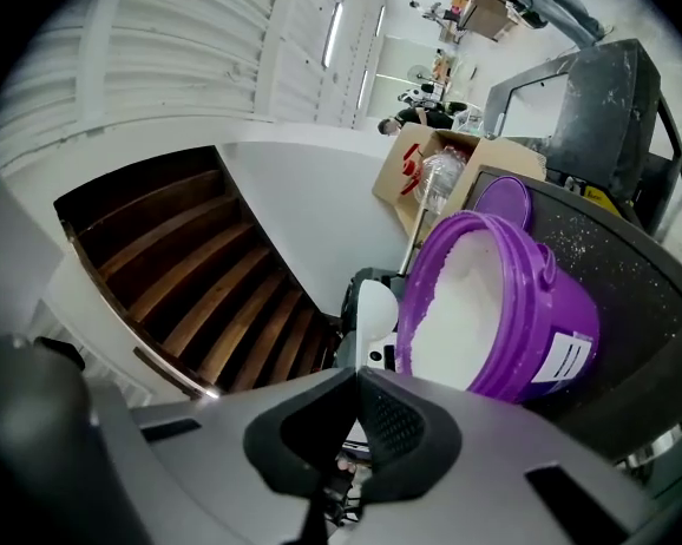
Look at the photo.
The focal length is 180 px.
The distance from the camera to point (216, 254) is 4ft.
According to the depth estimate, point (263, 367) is 4ft from the camera.
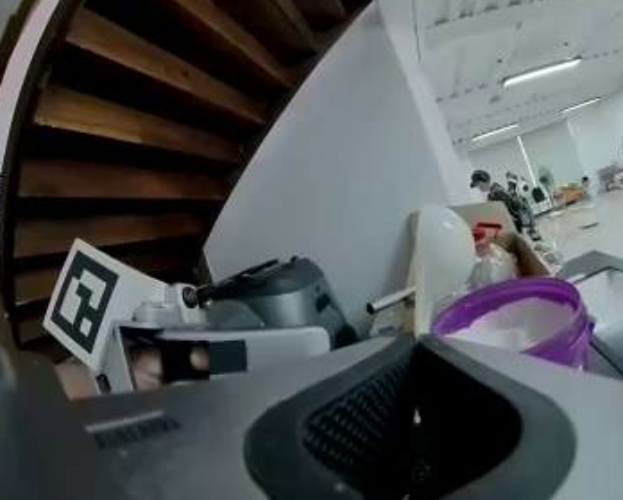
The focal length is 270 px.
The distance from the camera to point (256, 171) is 6ft.
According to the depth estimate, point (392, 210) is 5ft from the camera.
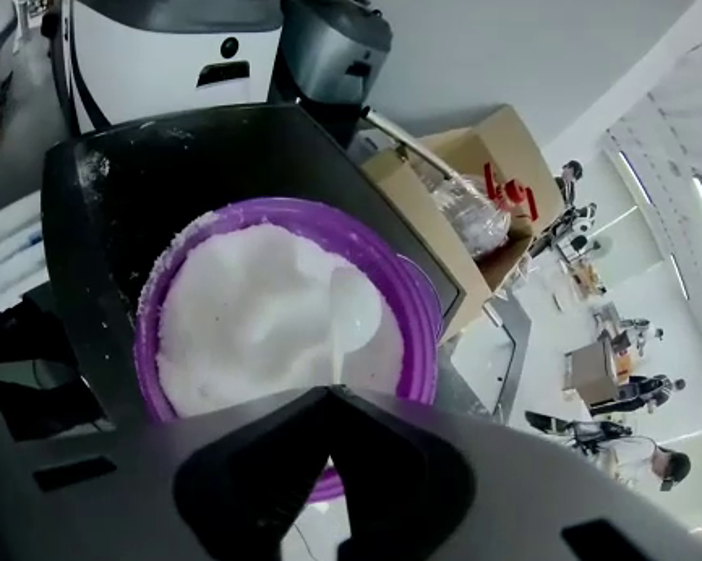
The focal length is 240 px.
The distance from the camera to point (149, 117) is 1ft.
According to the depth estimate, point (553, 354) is 9ft from the camera.
